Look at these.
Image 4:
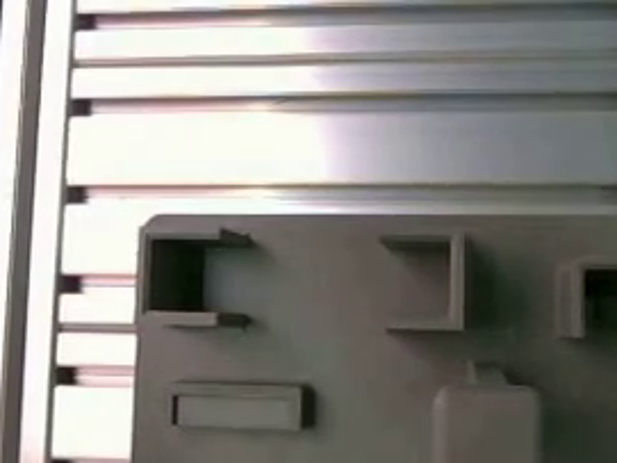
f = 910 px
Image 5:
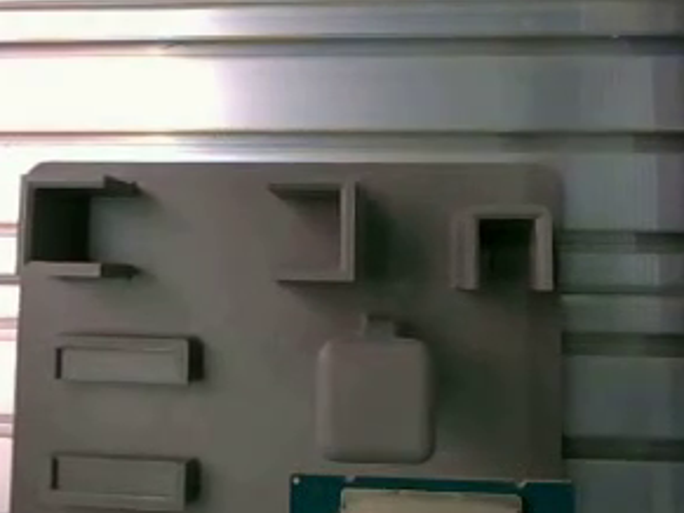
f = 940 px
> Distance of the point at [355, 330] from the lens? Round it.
15 in
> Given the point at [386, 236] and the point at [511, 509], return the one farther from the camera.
the point at [386, 236]
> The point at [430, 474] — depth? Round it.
15 in
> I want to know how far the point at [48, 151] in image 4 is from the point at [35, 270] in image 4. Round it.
2 in
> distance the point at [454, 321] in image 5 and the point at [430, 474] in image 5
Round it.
2 in
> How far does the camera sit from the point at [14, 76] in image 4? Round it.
17 in
